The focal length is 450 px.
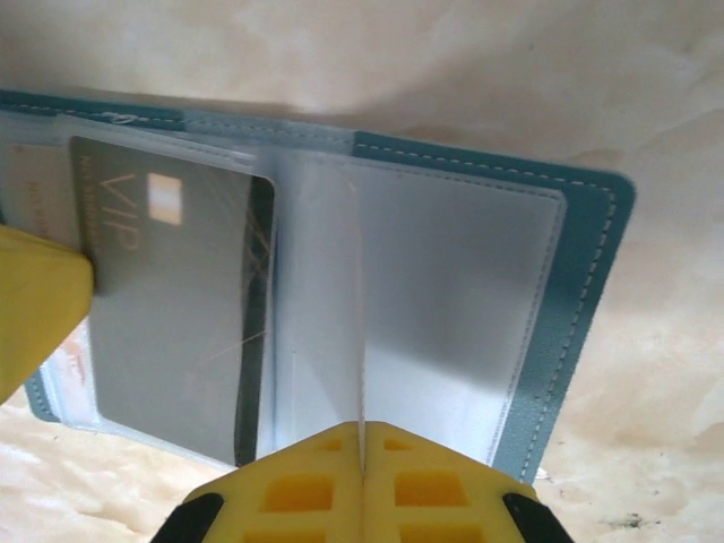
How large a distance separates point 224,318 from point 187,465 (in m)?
0.072

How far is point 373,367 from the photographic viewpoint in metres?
0.129

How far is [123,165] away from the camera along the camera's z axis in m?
0.106

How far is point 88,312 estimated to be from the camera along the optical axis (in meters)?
0.122

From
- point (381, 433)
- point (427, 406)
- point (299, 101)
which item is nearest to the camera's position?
point (381, 433)

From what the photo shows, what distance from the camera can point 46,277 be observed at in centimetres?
9.6

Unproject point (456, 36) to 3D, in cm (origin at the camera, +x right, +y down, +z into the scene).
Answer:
(2.0, -5.1, 9.5)

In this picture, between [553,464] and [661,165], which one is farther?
[553,464]

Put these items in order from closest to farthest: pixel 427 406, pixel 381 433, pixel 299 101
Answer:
pixel 381 433, pixel 299 101, pixel 427 406

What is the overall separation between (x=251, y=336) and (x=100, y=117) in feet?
0.216

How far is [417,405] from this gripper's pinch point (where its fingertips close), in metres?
0.043

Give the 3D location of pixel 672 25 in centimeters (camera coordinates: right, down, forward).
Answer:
(6.4, -5.1, 9.0)

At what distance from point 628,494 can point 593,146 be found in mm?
115

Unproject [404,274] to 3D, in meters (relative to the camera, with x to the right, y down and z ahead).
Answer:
(0.011, -0.001, 0.117)

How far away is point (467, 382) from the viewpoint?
12.9 cm

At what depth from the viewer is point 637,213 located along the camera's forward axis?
10.7 cm

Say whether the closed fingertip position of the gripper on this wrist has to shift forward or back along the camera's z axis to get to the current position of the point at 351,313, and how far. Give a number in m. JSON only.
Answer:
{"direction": "forward", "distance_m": 0.029}

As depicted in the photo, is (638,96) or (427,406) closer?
(638,96)

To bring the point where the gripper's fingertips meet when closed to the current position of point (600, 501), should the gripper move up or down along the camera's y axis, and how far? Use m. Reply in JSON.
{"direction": "down", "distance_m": 0.040}

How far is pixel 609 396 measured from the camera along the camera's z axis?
129mm

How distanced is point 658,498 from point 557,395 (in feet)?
0.184

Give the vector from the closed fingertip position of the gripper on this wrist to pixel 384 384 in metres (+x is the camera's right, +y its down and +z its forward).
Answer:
(0.006, -0.004, 0.038)

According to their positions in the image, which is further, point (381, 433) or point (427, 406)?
point (427, 406)

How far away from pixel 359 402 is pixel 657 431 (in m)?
0.090

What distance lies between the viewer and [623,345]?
12.2cm

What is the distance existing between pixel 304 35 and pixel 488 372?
9.9 cm

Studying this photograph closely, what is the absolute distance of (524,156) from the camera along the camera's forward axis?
10.4 centimetres
